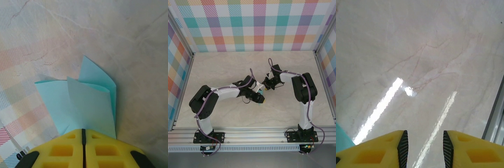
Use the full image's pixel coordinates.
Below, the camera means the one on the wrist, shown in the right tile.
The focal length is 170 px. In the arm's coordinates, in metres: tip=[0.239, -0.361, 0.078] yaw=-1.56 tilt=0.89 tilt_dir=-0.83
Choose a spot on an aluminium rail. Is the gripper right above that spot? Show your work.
Aluminium rail: pixel (501, 100)
Spot straight below the gripper: (374, 123)
Offset right in the image ≈ 0.236 m
Offset up in the image ≈ 0.006 m
Image right, in the arm's axes = (cos(yaw), sin(yaw)) = (cos(-1.56), sin(-1.56)) = (0.011, -1.000)
Image up, in the arm's axes = (-sin(yaw), cos(yaw)) = (1.000, 0.011)
Move = offset right × image right + offset up × image up = 0.236 × (0.011, -1.000) + 0.006 × (1.000, 0.011) = (0.009, -0.236) m
New position = tip + move = (0.239, -0.361) + (0.009, -0.236) = (0.248, -0.597) m
Distance to move = √(0.009² + (-0.236)²) = 0.236 m
Lined up (within 0.02 m)? 0.236 ≥ 0.02, so no
